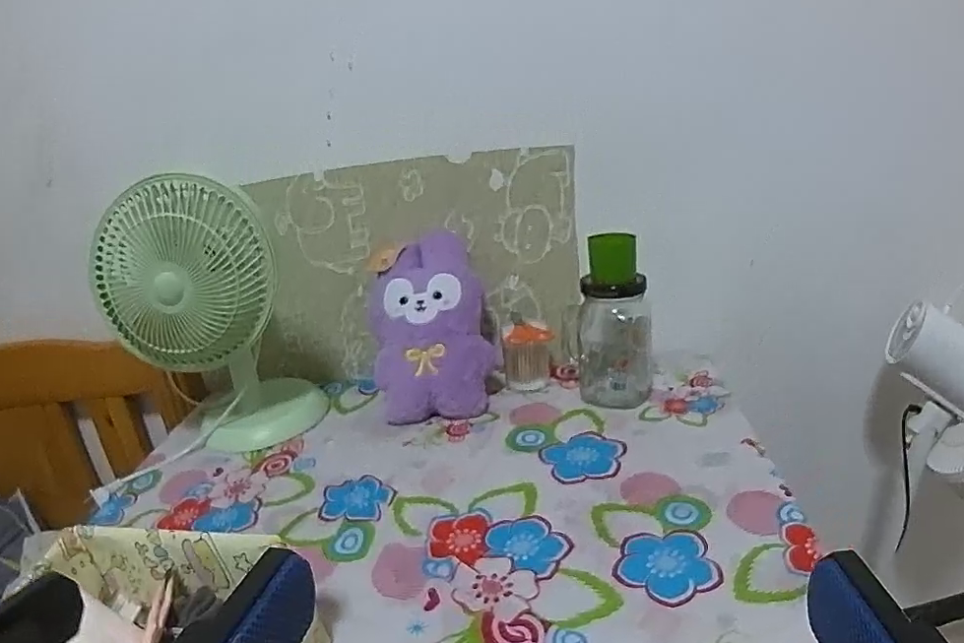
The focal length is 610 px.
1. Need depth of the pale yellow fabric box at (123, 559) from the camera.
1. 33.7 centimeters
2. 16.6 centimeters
1. 33.7 centimeters
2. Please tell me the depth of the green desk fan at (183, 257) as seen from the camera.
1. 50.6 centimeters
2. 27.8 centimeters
1. 50.6 centimeters
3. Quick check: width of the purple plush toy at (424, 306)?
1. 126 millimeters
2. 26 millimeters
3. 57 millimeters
1. 126 millimeters
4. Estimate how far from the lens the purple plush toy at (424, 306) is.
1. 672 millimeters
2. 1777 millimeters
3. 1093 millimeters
1. 672 millimeters
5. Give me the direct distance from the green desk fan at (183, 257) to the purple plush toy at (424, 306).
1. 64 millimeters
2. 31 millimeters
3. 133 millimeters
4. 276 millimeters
4. 276 millimeters
